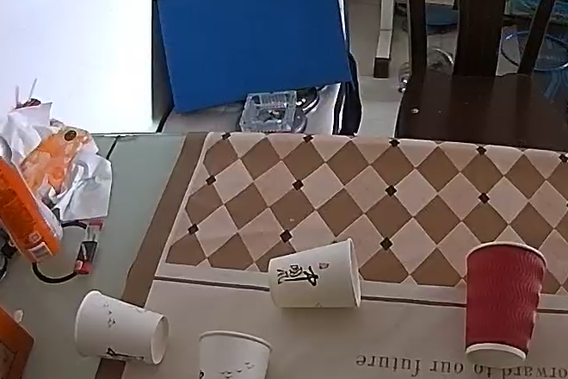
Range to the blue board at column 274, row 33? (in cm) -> 118.1
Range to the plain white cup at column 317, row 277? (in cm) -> 53.7
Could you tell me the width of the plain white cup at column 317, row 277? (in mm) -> 61
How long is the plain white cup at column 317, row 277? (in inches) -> 3.7
